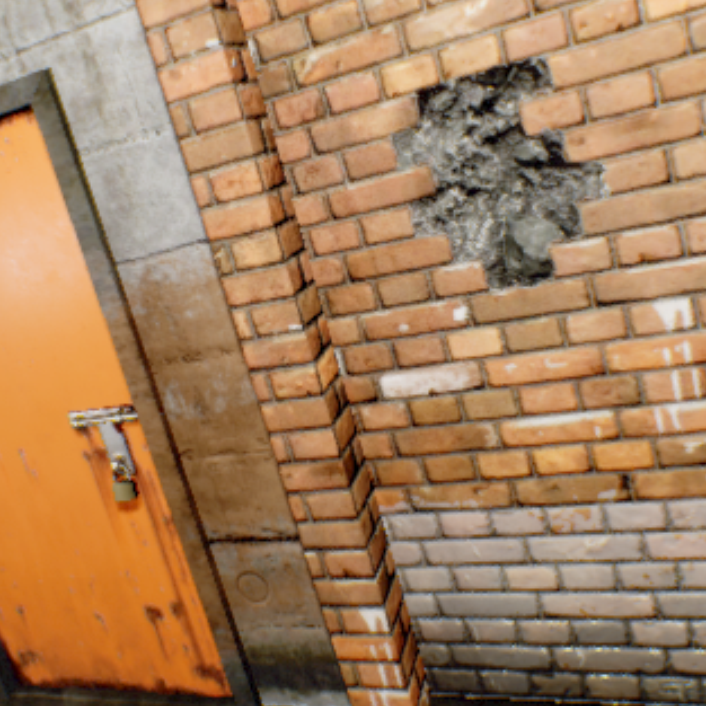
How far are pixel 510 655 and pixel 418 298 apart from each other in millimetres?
1156

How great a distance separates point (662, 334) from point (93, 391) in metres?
1.73

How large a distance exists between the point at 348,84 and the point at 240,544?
148cm

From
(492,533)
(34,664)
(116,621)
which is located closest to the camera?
(492,533)

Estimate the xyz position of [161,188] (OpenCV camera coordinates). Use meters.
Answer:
(-0.56, -0.48, 2.01)

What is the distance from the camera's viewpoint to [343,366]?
215 centimetres

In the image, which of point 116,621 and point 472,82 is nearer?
point 472,82

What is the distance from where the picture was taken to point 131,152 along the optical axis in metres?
2.00

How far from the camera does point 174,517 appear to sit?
2.40m

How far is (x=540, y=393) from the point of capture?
6.57 ft

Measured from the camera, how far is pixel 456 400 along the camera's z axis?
208 cm

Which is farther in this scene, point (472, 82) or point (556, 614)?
point (556, 614)

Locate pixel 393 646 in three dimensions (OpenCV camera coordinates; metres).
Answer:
(0.11, 0.85, 2.25)

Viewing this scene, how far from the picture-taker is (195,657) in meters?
2.69

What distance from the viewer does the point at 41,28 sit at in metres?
1.93

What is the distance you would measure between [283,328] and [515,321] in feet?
2.04

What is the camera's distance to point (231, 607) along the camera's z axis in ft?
8.24

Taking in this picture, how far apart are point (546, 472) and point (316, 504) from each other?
25.8 inches

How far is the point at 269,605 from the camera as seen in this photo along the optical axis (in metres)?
2.46

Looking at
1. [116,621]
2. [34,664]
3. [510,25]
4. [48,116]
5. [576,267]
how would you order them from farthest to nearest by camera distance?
[34,664] → [116,621] → [48,116] → [576,267] → [510,25]

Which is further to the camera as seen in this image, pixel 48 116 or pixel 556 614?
pixel 556 614

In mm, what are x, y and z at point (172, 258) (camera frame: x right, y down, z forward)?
(-537, -286, 2085)

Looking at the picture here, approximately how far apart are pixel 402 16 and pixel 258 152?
498mm
